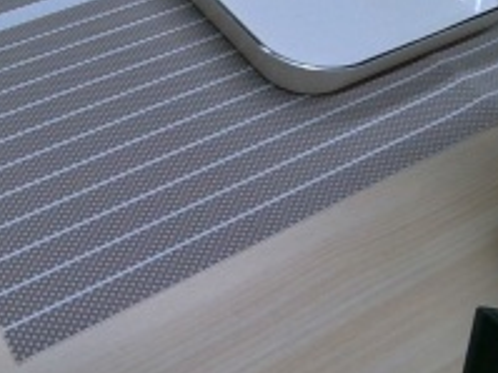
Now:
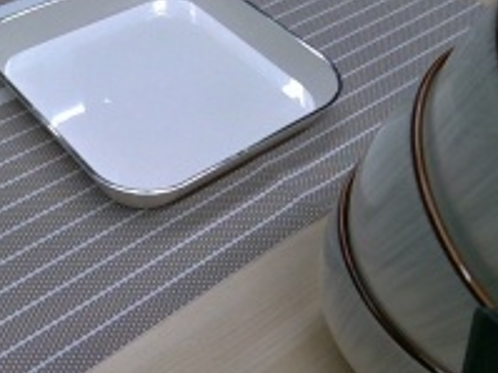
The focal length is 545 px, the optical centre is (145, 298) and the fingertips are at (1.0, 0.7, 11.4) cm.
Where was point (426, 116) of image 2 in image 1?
out of view
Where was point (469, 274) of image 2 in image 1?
out of view
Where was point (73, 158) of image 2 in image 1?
[229, 38]
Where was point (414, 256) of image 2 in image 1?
out of view
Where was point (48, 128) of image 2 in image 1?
[204, 7]
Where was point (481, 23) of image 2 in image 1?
out of view
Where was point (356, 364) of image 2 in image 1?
out of view
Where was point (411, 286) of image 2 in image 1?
out of view
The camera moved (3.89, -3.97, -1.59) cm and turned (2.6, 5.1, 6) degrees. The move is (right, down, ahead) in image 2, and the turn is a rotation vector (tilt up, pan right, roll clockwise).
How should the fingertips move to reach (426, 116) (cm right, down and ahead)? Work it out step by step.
In image 1: out of view, so can't triangulate
Depth ≈ 14.2 cm
Right of the camera = (x - centre x) * depth / focal length = (426 - 145) * 14.2 / 545 = 7.3 cm
Down from the camera = (y - centre y) * depth / focal length = (116 - 298) * 14.2 / 545 = -4.7 cm
From the fingertips = (right, down, depth) - fingertips = (7.3, -4.7, 14.2) - (1.0, 0.7, 11.4) = (6.3, -5.4, 2.8) cm
Between the fingers? no
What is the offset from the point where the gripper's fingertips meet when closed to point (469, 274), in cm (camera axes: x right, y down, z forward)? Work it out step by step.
In image 1: out of view, so can't triangulate
Depth ≈ 13.0 cm
Right of the camera = (x - centre x) * depth / focal length = (469 - 145) * 13.0 / 545 = 7.7 cm
Down from the camera = (y - centre y) * depth / focal length = (274 - 298) * 13.0 / 545 = -0.6 cm
From the fingertips = (right, down, depth) - fingertips = (7.7, -0.6, 13.0) - (1.0, 0.7, 11.4) = (6.7, -1.3, 1.6) cm
Between the fingers? no
